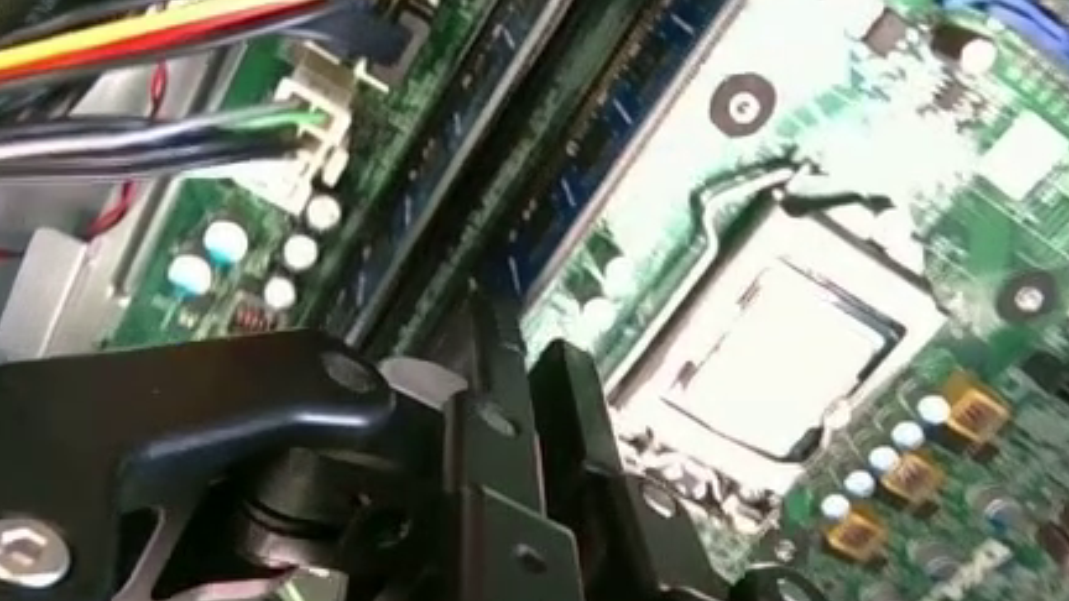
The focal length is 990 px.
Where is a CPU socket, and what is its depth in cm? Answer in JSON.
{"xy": [802, 322], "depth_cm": 19.2}
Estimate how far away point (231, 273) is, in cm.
18.3
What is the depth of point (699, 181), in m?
0.181
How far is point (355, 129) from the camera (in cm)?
16.7
